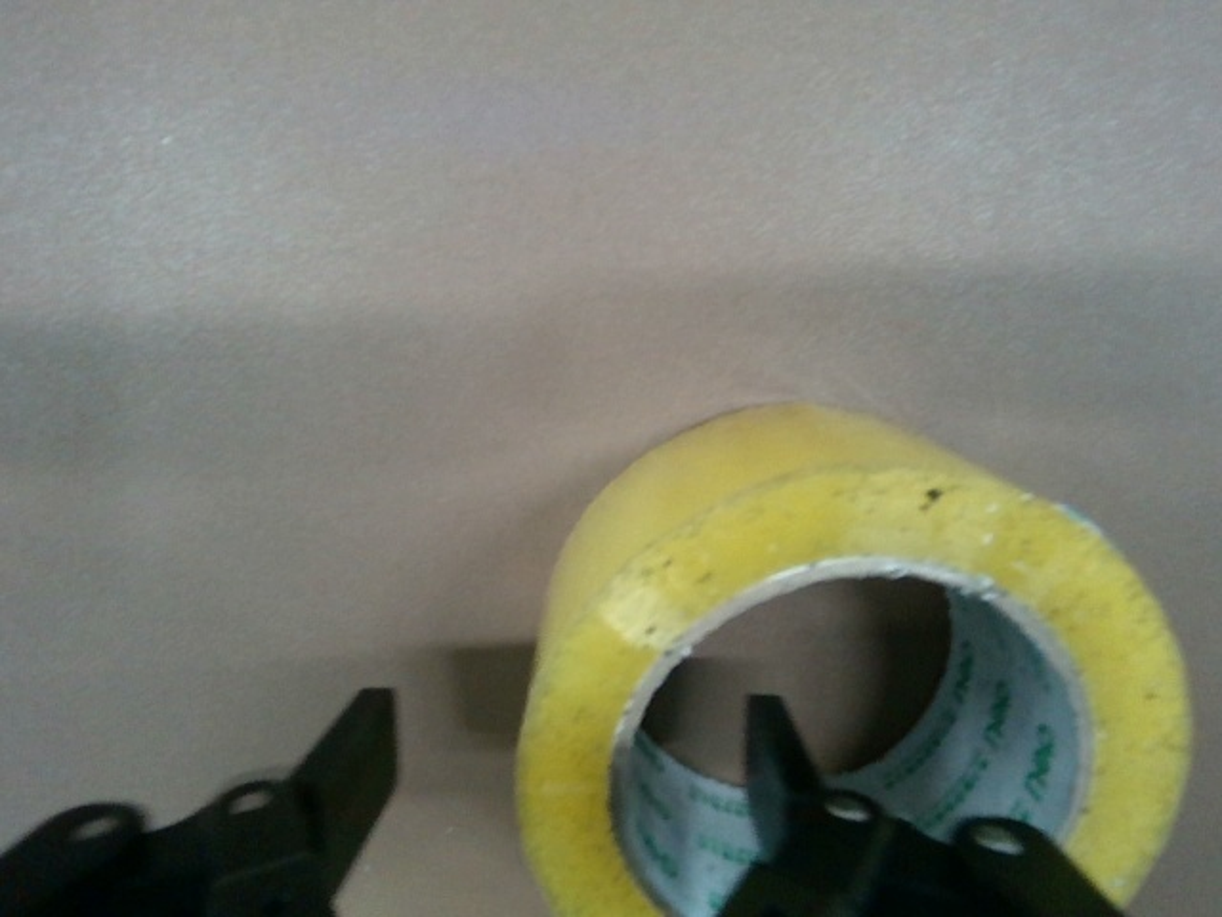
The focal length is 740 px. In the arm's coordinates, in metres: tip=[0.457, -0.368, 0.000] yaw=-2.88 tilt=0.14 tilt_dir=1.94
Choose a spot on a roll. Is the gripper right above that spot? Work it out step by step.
Roll: pixel (842, 667)
Where the gripper would land: (570, 746)
Offset right in the picture ≈ 0.060 m
Offset up in the picture ≈ 0.016 m
Picture right, in the arm's axes = (cos(yaw), sin(yaw)) = (cos(-2.88), sin(-2.88)) = (-0.966, -0.259)
Picture up, in the arm's axes = (-sin(yaw), cos(yaw)) = (0.259, -0.966)
Move = offset right × picture right + offset up × picture up = 0.060 × (-0.966, -0.259) + 0.016 × (0.259, -0.966) = (-0.054, -0.031) m
Target = tip + move = (0.457, -0.368) + (-0.054, -0.031) = (0.403, -0.399) m
Length of the move = √((-0.054)² + (-0.031)²) = 0.062 m
Lined up (within 0.02 m)? 0.062 ≥ 0.02, so no
